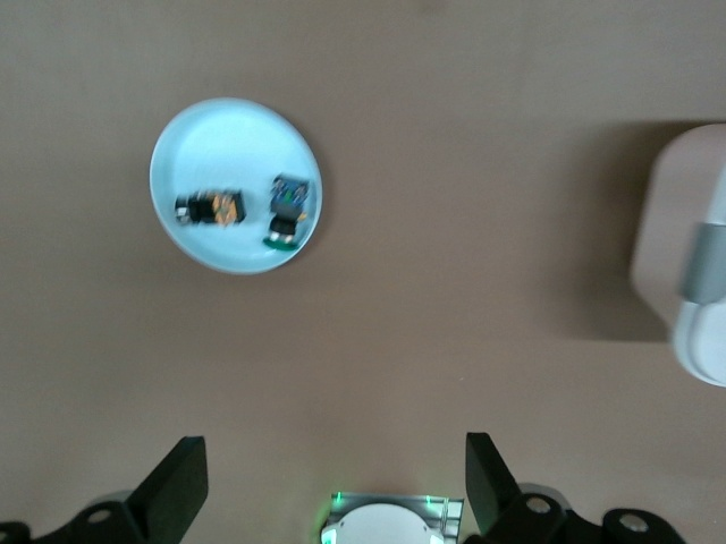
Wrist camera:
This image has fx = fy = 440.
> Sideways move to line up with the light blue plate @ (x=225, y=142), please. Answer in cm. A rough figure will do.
Estimate: 14 centimeters left.
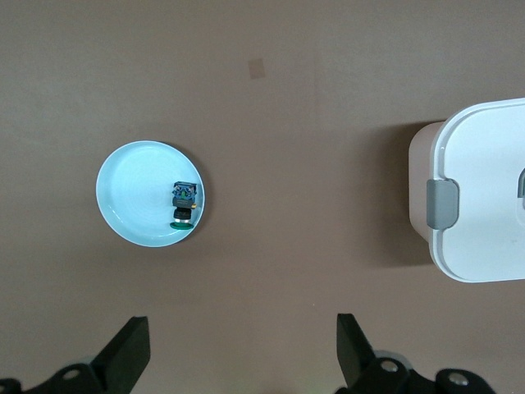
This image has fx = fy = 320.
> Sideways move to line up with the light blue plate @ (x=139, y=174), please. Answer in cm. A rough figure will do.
Estimate: 21 centimeters left.
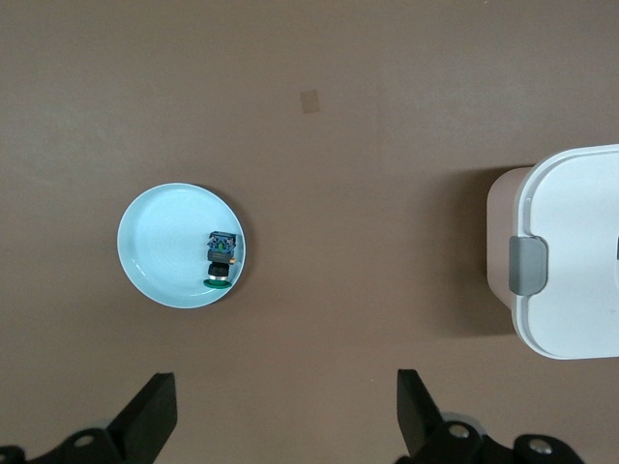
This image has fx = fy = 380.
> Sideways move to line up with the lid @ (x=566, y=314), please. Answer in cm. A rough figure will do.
Estimate: 29 centimeters right.
